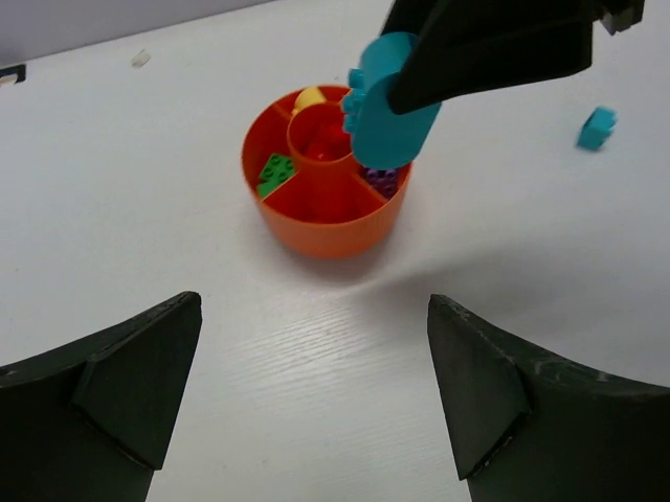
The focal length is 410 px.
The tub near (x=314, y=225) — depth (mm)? 332mm.
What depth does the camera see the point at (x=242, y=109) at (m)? 0.500m.
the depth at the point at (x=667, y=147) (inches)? 17.6in.
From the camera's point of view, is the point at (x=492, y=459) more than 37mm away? Yes.
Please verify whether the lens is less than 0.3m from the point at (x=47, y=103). No.
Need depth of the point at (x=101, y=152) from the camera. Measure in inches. 19.2in.
